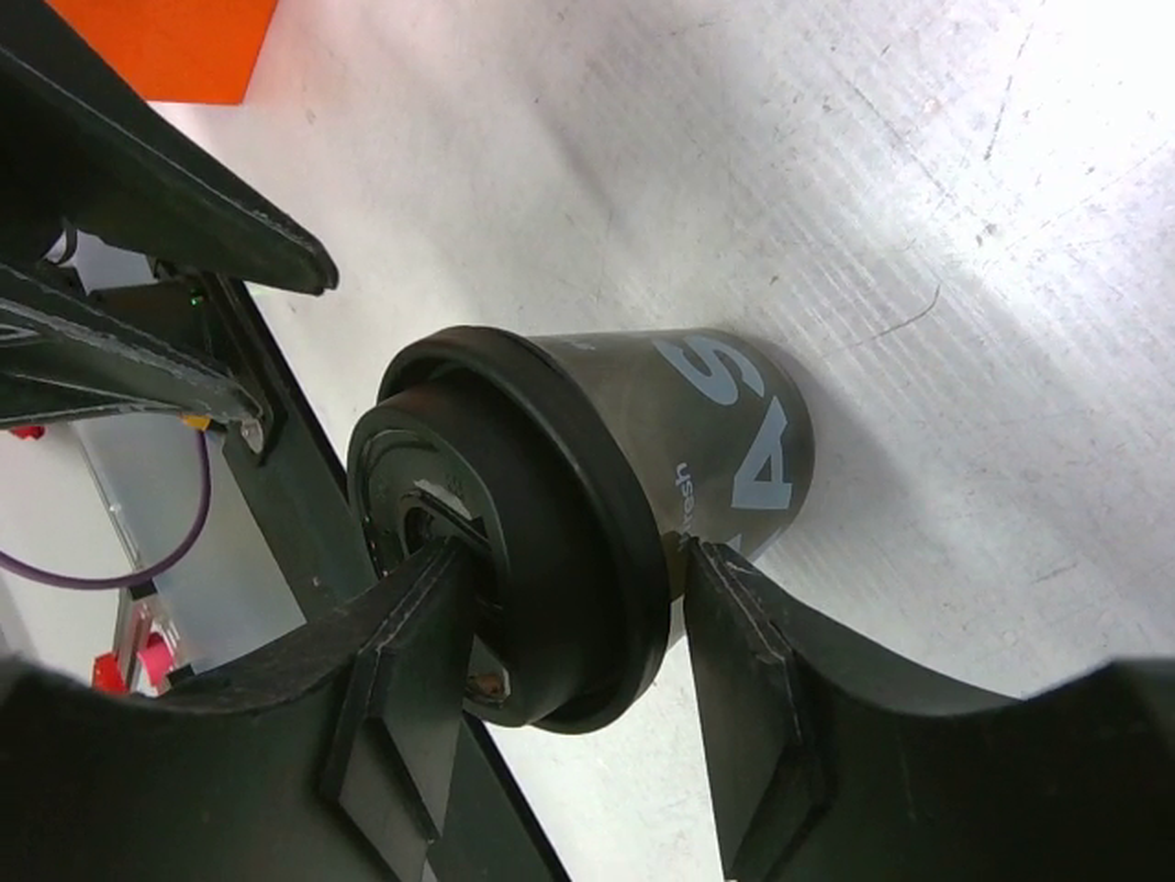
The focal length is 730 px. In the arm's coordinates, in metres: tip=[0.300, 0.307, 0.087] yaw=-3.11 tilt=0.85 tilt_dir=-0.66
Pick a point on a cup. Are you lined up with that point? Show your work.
Cup: pixel (726, 441)
Spot straight below the gripper: (770, 423)
Offset right in the picture ≈ 0.016 m (as if seen from straight overhead; perspective puts the point's pixel left of the landing spot)
Offset up in the picture ≈ 0.014 m (as if seen from straight overhead; perspective puts the point's pixel below the landing spot)
Picture right, in the arm's axes = (cos(yaw), sin(yaw)) = (cos(-3.11), sin(-3.11)) = (-1.000, -0.032)
Picture up, in the arm's axes = (-sin(yaw), cos(yaw)) = (0.032, -1.000)
Move = offset right × picture right + offset up × picture up = 0.016 × (-1.000, -0.032) + 0.014 × (0.032, -1.000) = (-0.016, -0.015) m
New position = tip + move = (0.300, 0.307) + (-0.016, -0.015) = (0.284, 0.292) m
Distance to move = √((-0.016)² + (-0.015)²) = 0.022 m
Lined up (within 0.02 m)? 0.022 ≥ 0.02, so no
